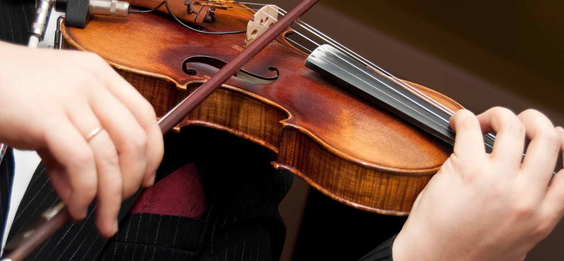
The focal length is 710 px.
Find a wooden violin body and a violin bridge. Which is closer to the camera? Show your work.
Wooden violin body: at (274, 106), depth ≈ 54.0 cm
Violin bridge: at (260, 22), depth ≈ 61.2 cm
Compare the depths: 54.0 < 61.2
Closer to the camera: wooden violin body
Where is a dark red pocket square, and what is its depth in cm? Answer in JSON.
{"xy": [174, 195], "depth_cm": 57.1}
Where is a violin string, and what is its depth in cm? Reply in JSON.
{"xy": [383, 72], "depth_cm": 61.2}
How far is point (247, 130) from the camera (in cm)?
56.0
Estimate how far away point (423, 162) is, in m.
0.50
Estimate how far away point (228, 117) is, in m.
0.56
